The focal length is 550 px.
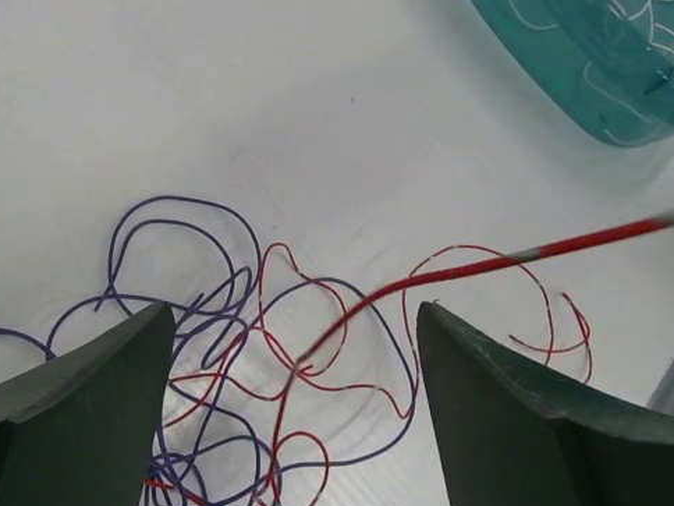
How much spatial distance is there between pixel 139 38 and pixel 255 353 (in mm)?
179

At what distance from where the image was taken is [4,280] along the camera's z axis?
0.225m

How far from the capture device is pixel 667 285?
0.393m

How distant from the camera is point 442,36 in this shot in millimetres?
376

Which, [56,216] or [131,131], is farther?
[131,131]

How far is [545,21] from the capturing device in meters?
0.347

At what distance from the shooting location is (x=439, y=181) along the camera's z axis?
1.107ft

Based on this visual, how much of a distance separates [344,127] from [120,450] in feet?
0.811

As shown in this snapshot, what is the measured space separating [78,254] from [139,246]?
0.028 metres

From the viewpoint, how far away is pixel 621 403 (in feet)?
0.284

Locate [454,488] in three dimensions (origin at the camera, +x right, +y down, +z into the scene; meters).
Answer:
(0.026, 0.051, 0.121)

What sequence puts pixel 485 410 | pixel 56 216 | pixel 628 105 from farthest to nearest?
pixel 628 105, pixel 56 216, pixel 485 410

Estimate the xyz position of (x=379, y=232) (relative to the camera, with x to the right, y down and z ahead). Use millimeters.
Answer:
(23, -12, 309)

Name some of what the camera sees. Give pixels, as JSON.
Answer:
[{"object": "red cable", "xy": [574, 243]}]

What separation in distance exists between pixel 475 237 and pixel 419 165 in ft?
0.181

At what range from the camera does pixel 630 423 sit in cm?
7.2

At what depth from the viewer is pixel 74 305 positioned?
0.767 feet

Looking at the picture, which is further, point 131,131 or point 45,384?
point 131,131
